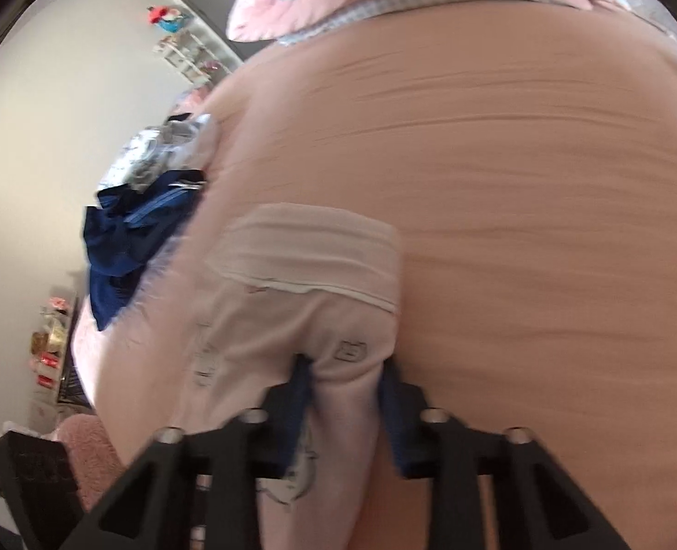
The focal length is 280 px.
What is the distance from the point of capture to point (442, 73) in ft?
0.62

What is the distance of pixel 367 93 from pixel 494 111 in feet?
0.42

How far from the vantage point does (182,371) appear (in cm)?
18.0

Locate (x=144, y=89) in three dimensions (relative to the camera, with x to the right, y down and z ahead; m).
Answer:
(-1.363, -1.311, 1.315)

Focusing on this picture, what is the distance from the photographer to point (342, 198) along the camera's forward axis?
0.17 meters

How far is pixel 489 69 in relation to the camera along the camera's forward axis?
16.5cm

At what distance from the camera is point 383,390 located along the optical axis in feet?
0.31

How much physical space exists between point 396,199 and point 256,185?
145mm

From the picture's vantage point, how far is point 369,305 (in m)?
0.11

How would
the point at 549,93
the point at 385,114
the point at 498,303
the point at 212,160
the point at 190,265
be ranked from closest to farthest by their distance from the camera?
the point at 498,303 < the point at 549,93 < the point at 385,114 < the point at 190,265 < the point at 212,160

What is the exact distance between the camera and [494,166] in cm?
12.6

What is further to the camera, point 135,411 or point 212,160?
point 212,160

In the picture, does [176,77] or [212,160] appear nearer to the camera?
[212,160]

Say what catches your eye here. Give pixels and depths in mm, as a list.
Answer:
- crumpled dark navy garment (130,240): 271 mm
- grey-and-white patterned cloth (164,148): 344 mm

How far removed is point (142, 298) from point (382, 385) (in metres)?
0.32

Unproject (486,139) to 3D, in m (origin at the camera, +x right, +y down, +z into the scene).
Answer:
(0.085, -0.080, 0.136)

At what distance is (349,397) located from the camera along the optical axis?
3.89 inches

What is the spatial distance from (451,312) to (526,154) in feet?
0.32
